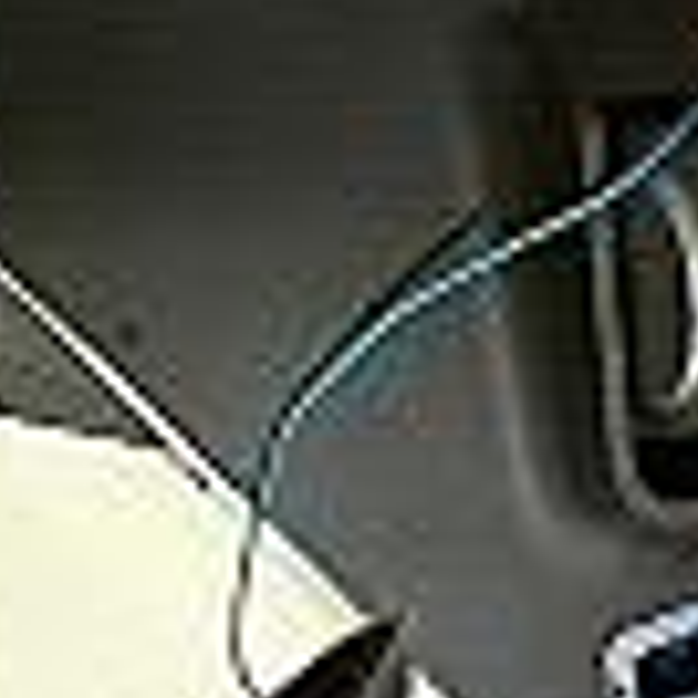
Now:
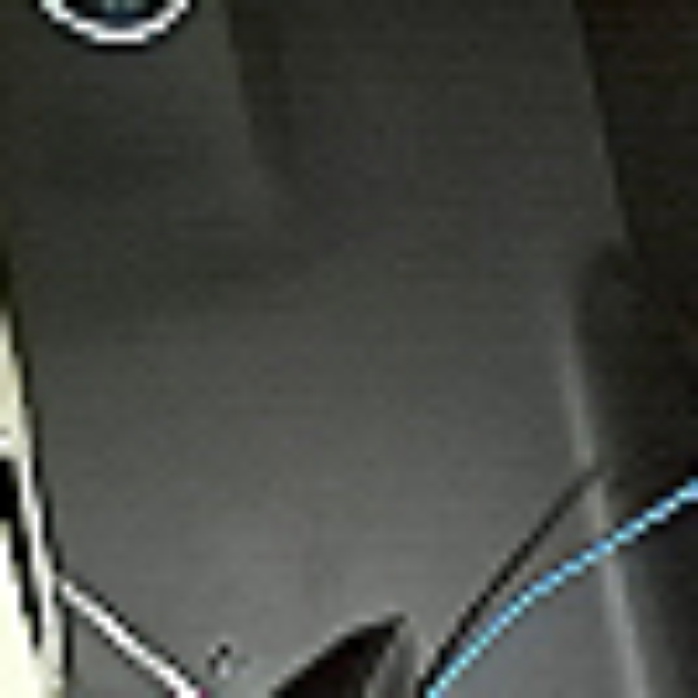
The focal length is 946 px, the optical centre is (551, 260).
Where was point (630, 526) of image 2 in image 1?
[507, 244]
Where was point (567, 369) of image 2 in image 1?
[459, 114]
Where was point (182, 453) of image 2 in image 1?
[94, 151]
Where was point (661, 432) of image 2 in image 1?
[541, 173]
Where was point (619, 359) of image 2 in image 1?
[508, 107]
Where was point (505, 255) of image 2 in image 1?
[405, 4]
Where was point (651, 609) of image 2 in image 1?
[524, 331]
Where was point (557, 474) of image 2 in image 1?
[444, 212]
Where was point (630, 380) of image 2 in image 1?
[516, 126]
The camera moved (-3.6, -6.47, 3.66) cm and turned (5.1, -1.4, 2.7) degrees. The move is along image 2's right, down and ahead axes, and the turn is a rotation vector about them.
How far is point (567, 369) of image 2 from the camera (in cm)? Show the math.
Match in image 1: (459, 114)
Lens distortion: small
With the camera's turn undone = (459, 114) rotated by (-5.1, 1.4, -2.7) degrees = (478, 203)
Parallax in y = 203 - 369 = -166 px
Pixels from centre = 203 - 260 = -57 px
Depth = (focal length · move down - pixels from centre · move ahead) / parallax = (946 · (-6.47) - (-57) · 3.66) / (-166) = (-6120.62 - (-208.62)) / (-166) = -5912 / (-166) = 35.6 cm
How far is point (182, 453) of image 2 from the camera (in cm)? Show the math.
Match in image 1: (94, 151)
Lens distortion: small
With the camera's turn undone = (94, 151) rotated by (-5.1, 1.4, -2.7) degrees = (122, 257)
Parallax in y = 257 - 453 = -196 px
Pixels from centre = 257 - 260 = -3 px
Depth = (focal length · move down - pixels from centre · move ahead) / parallax = (946 · (-6.47) - (-3) · 3.66) / (-196) = (-6120.62 - (-10.98)) / (-196) = -6109.64 / (-196) = 31.2 cm
